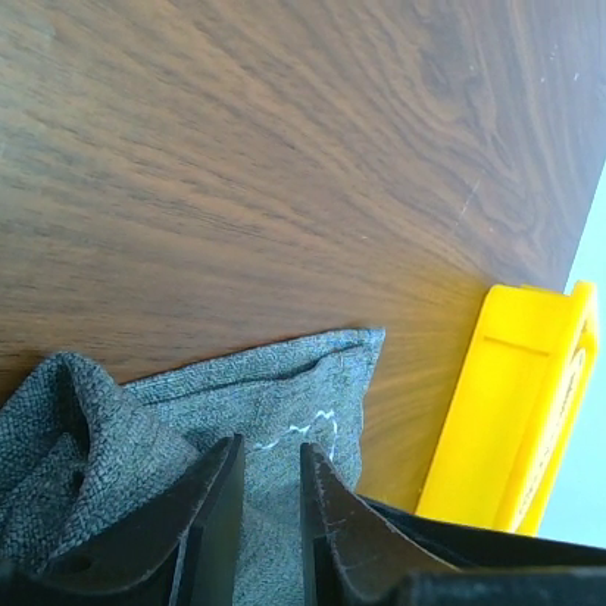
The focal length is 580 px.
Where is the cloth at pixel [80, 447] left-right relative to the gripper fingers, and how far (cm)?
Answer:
3.6 cm to the left
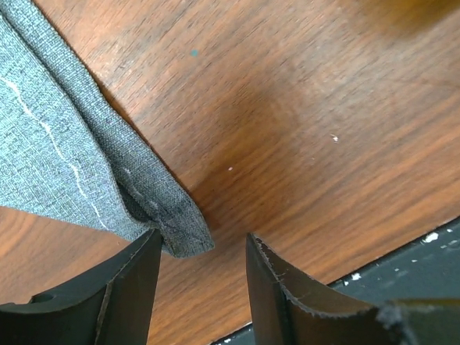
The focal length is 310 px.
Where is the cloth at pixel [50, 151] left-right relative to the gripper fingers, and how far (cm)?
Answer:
7.3 cm to the left
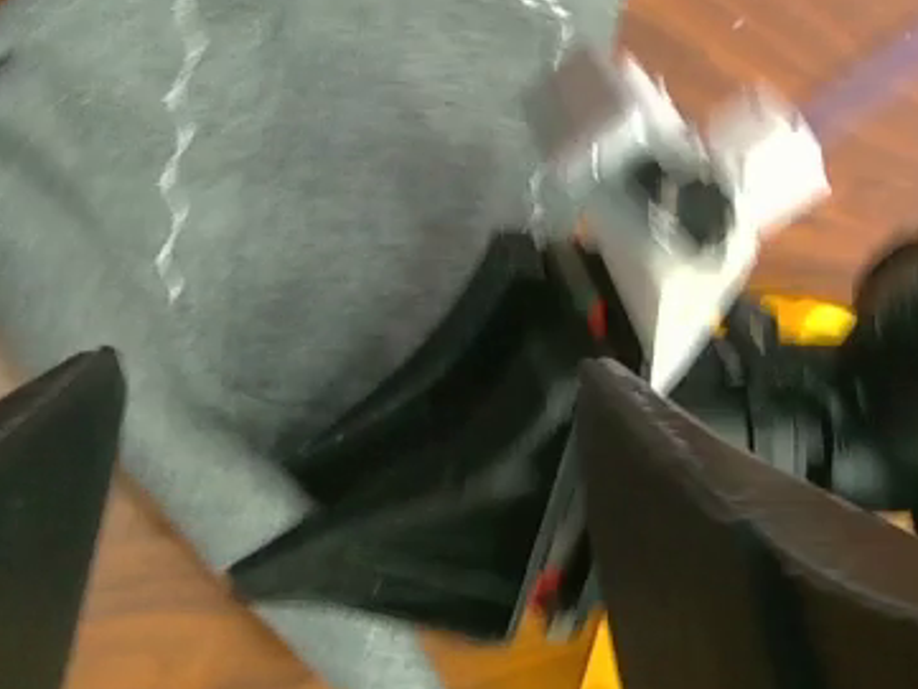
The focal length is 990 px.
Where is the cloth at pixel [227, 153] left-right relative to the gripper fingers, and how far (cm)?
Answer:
3.9 cm to the left
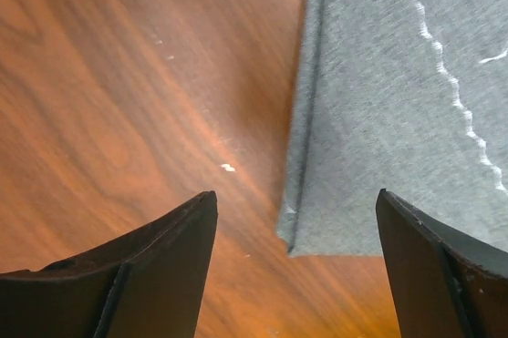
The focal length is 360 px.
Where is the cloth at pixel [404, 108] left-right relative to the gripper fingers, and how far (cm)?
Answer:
6.6 cm to the right
